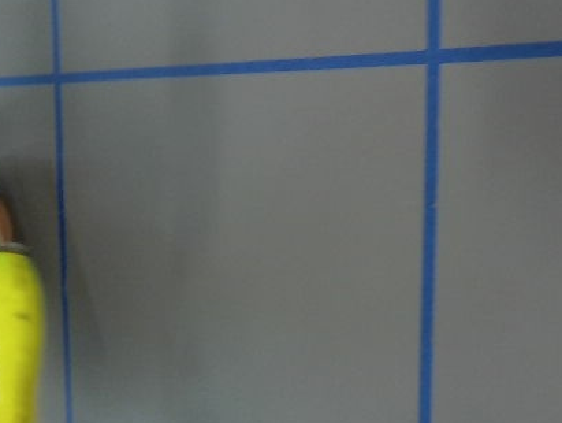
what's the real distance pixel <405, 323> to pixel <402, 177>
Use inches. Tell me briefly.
Around 4.3 in, point to point.
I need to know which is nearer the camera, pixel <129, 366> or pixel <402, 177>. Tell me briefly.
Pixel <402, 177> is nearer the lens.
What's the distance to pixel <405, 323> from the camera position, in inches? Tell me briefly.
18.6 in from the camera.
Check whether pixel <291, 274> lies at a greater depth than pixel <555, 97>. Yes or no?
yes
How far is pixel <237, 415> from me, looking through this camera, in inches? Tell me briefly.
That's 22.6 in.
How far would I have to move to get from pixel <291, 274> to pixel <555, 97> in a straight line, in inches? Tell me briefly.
It comes to 9.6 in.
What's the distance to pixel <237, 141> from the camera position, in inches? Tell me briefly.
Its depth is about 21.0 in.
